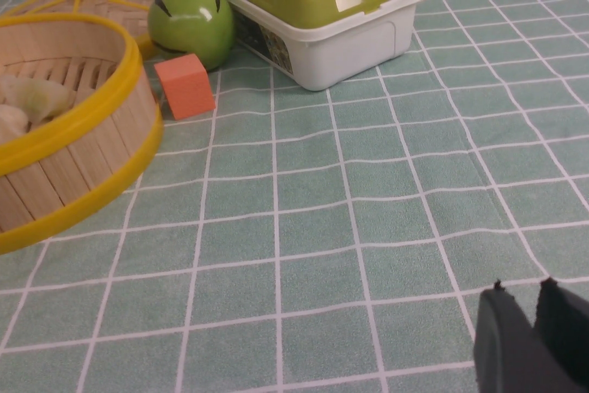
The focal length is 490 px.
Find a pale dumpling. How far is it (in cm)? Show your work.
Pixel: (39, 96)
Endpoints: (32, 122), (38, 79)
Span in pixels = sqrt((38 - 32)^2 + (122 - 79)^2) = 43 px
Physical span ≈ 3.1 cm
Depth = focal length * physical span / span in pixels = 490 * 3.1 / 43 = 35.3 cm
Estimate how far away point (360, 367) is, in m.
0.234
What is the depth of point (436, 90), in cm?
40.5
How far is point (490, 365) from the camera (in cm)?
8.6
